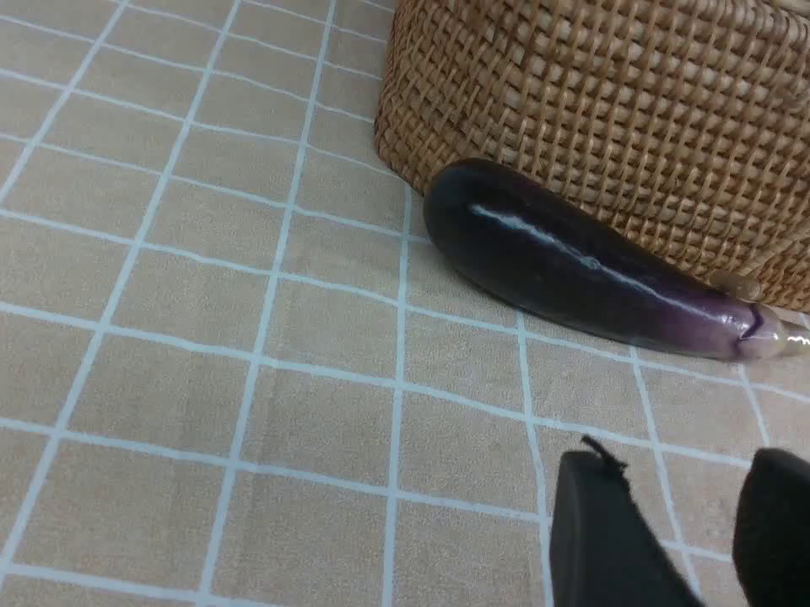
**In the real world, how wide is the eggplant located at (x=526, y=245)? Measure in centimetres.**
Around 3.9 centimetres, I'd say.

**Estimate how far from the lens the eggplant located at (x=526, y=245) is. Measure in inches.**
10.9 inches, roughly.

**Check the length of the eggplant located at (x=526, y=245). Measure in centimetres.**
I'd guess 14.9 centimetres.

